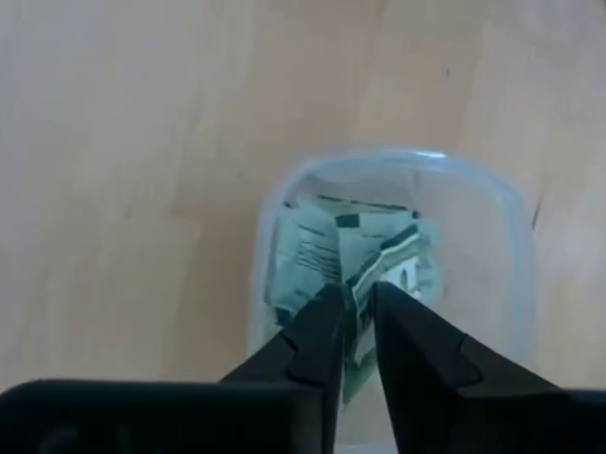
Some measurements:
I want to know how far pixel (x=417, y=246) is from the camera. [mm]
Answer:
114 mm
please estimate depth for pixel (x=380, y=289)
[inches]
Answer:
4.0 in
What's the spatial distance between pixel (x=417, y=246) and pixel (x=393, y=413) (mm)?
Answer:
46 mm
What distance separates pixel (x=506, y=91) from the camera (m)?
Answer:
0.184 m
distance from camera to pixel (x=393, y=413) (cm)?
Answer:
8.6 cm
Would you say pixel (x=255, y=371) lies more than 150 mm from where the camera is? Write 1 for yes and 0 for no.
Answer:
0
